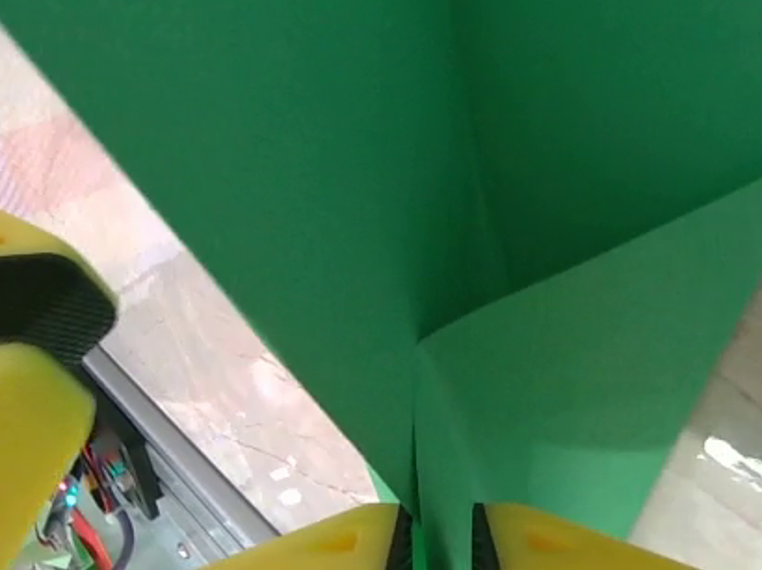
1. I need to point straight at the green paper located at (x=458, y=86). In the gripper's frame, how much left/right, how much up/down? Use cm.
right by 0.2, up by 5.2
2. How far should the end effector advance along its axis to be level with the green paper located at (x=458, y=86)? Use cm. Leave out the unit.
2.3
